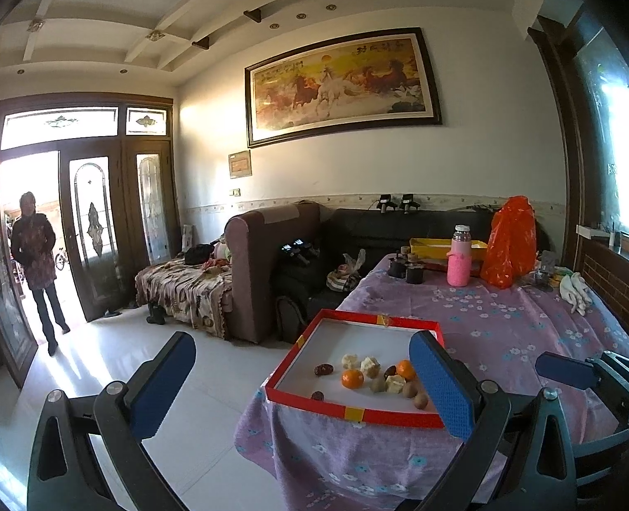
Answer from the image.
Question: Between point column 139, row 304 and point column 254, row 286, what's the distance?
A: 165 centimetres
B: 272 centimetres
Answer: A: 165 centimetres

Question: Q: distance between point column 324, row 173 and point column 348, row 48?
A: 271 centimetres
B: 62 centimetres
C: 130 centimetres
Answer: C: 130 centimetres

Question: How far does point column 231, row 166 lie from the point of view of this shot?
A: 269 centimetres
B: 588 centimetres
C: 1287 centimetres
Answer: A: 269 centimetres

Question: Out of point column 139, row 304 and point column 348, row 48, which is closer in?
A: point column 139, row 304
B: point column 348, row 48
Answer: B: point column 348, row 48

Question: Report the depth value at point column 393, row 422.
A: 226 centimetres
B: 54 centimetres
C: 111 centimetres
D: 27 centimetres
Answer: D: 27 centimetres

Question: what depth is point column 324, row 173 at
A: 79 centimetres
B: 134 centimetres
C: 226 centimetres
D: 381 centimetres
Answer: C: 226 centimetres

